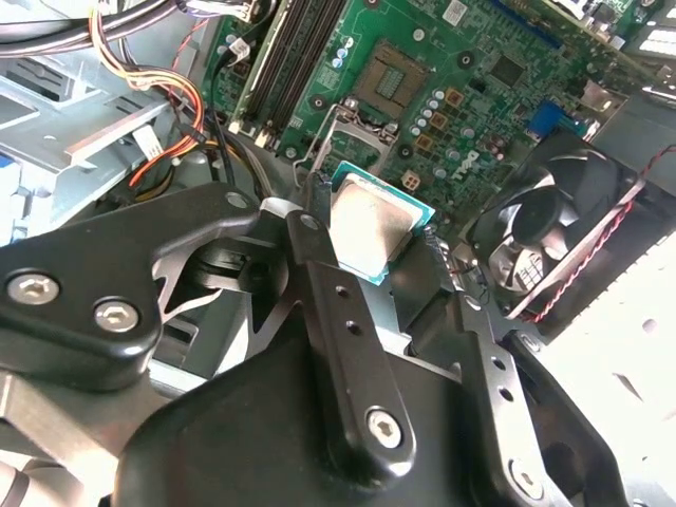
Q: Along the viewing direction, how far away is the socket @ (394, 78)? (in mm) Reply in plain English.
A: In this image, the depth of the socket @ (394, 78) is roughly 293 mm.
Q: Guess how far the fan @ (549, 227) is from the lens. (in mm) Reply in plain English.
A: The fan @ (549, 227) has a depth from the camera of 224 mm.
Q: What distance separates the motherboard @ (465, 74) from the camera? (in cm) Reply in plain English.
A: The motherboard @ (465, 74) appears at a camera distance of 29.2 cm.
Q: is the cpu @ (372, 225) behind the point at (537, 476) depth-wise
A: yep
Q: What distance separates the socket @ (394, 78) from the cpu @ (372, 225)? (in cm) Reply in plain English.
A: The socket @ (394, 78) and the cpu @ (372, 225) sit about 18.5 cm from each other.
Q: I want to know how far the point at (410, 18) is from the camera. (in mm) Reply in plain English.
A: The point at (410, 18) appears at a camera distance of 275 mm.
